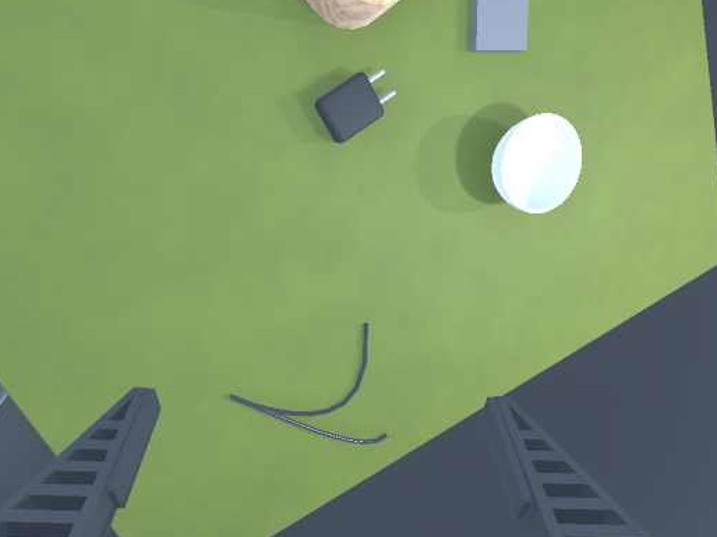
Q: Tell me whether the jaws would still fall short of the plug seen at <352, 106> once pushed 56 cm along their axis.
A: no
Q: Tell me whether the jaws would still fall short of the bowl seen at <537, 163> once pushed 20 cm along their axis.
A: yes
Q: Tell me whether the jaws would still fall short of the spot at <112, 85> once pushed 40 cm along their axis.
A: no
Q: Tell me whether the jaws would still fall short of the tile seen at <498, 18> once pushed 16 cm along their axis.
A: yes
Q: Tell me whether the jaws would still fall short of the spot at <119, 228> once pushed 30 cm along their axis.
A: no
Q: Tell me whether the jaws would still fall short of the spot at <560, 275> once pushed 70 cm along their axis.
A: no
